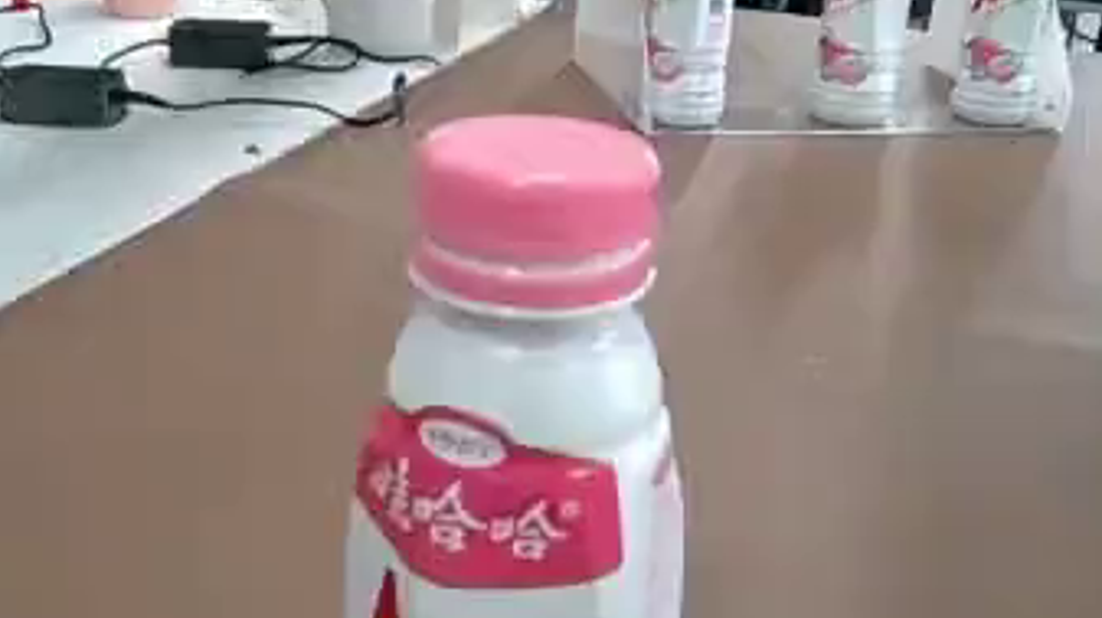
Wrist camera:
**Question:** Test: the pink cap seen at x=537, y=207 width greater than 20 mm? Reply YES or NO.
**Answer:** YES.

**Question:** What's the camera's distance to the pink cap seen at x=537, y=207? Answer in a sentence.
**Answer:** In this image, the depth of the pink cap seen at x=537, y=207 is roughly 191 mm.

